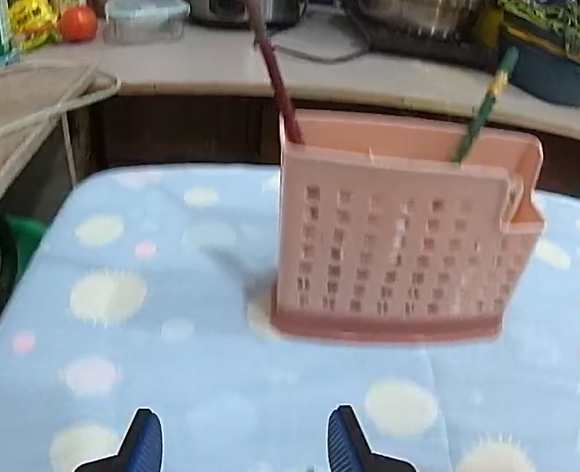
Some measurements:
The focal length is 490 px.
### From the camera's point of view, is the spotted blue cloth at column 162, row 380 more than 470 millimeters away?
No.

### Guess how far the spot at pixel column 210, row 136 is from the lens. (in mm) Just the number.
853

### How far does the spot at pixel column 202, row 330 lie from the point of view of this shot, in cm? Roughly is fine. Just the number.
35

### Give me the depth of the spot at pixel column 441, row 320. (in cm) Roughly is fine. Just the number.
35

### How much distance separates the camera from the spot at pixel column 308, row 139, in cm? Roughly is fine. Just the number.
33

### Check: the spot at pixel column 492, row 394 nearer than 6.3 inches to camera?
No.

